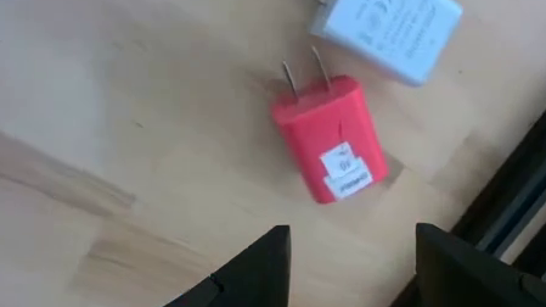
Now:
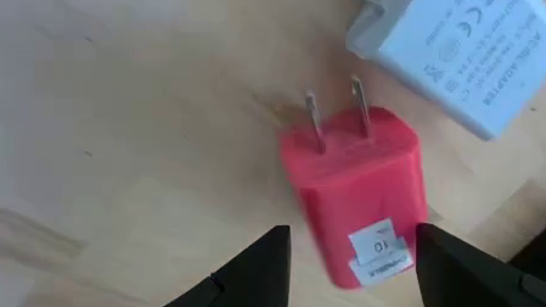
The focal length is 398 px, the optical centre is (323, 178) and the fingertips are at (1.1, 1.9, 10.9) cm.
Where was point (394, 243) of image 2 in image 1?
[354, 162]
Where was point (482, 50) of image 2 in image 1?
[397, 21]
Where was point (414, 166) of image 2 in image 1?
[359, 101]
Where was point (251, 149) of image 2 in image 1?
[250, 113]
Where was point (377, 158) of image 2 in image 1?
[333, 99]
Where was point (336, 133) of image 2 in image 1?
[308, 94]
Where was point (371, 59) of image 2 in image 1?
[323, 35]
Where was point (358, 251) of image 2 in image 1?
[329, 170]
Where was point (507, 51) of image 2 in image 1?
[415, 20]
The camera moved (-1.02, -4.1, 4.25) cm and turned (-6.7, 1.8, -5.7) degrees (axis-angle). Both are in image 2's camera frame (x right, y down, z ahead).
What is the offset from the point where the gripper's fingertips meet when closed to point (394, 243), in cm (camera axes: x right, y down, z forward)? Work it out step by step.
Same point in image 1: (354, 162)
Lens distortion: small
With the camera's turn undone = (354, 162) rotated by (6.7, -1.8, 5.7) degrees = (346, 118)
Parallax in y = 118 - 243 = -125 px
Pixels from centre = 118 - 178 = -60 px
Depth = (focal length · move down - pixels from centre · move ahead) / parallax = (398 · (-4.1) - (-60) · 4.25) / (-125) = (-1631.8 - (-255)) / (-125) = -1376.8 / (-125) = 11.0 cm
Right of the camera = (x - centre x) · depth / focal length = (394 - 323) · 11.0 / 398 = 2.0 cm
Down from the camera = (y - centre y) · depth / focal length = (243 - 178) · 11.0 / 398 = 1.8 cm
From the fingertips = (right, down, depth) - fingertips = (2.0, 1.8, 11.0) - (1.1, 1.9, 10.9) = (0.9, -0.1, 0.1) cm
If I closed now, would that point be between the fingertips? yes
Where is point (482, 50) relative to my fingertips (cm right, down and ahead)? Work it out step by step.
Same point in image 1: (397, 21)
Lens distortion: small
With the camera's turn undone = (397, 21) rotated by (6.7, -1.8, 5.7) degrees = (406, -26)
Parallax in x = 406 - 482 = -76 px
Pixels from centre = 406 - 323 = 83 px
Depth = (focal length · move right - pixels from centre · move ahead) / parallax = (398 · (-1.02) - 83 · 4.25) / (-76) = (-405.96 - 352.75) / (-76) = -758.71 / (-76) = 10.0 cm
Right of the camera = (x - centre x) · depth / focal length = (482 - 323) · 10.0 / 398 = 4.0 cm
Down from the camera = (y - centre y) · depth / focal length = (50 - 178) · 10.0 / 398 = -3.2 cm
From the fingertips = (right, down, depth) - fingertips = (4.0, -3.2, 10.0) - (1.1, 1.9, 10.9) = (2.9, -5.1, -0.9) cm
If I closed now, would that point be between the fingertips? no
